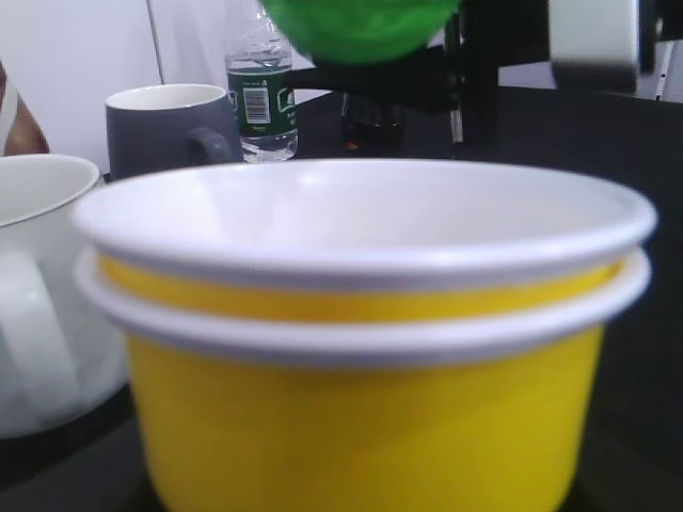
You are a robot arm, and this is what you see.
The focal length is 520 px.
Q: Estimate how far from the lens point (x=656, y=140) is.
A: roughly 19.2 in
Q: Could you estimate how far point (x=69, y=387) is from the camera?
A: roughly 6.8 in
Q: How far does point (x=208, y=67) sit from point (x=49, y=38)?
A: roughly 5.6 in
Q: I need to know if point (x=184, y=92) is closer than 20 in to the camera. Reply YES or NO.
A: YES
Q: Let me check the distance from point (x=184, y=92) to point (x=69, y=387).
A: roughly 9.0 in
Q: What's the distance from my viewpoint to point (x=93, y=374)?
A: roughly 7.1 in
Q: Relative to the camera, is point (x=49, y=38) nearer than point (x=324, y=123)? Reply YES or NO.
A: YES
